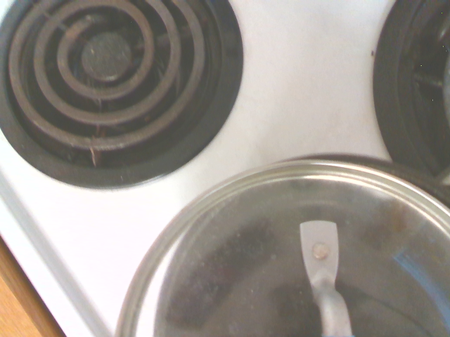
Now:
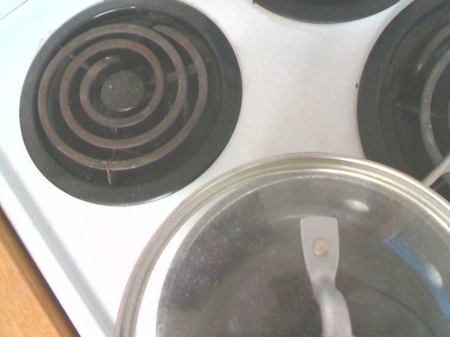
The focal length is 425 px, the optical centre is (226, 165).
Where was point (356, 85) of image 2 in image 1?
[372, 53]
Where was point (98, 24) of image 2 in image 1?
out of view
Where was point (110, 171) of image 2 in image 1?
[95, 151]
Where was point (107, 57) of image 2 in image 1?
[88, 17]
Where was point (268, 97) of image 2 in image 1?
[273, 66]
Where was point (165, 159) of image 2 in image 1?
[157, 136]
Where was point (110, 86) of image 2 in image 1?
[92, 51]
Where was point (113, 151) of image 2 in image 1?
[97, 126]
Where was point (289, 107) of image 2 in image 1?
[296, 77]
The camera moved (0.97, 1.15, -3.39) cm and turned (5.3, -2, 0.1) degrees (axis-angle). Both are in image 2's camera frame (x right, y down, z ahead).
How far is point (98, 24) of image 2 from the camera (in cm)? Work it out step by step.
Match in image 1: out of view, so can't triangulate
Depth by eye ≈ 36.1 cm
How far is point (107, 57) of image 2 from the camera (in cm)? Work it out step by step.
Match in image 1: (88, 17)
Lens distortion: small
With the camera's turn undone = (88, 17) rotated by (-5.3, 2, -0.1) degrees = (107, 61)
Shift in y = 61 − 57 = 4 px, too small to triangulate
Depth by eye ≈ 34.9 cm
